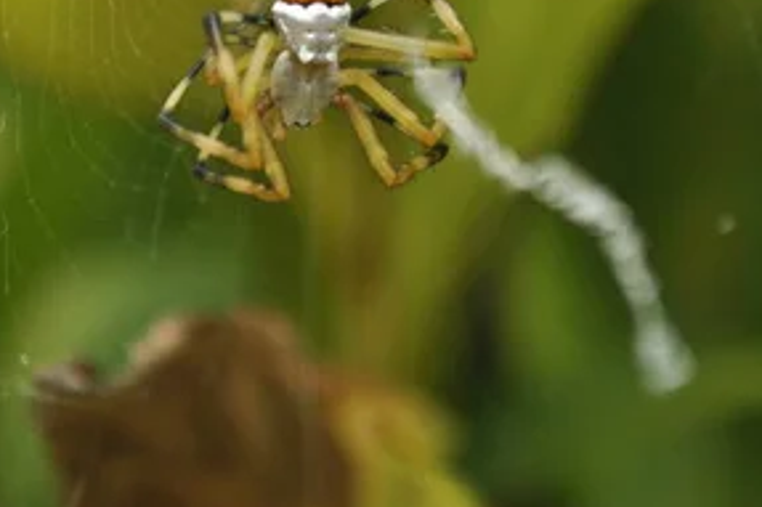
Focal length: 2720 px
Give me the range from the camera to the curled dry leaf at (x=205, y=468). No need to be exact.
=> Somewhere near 22 centimetres.
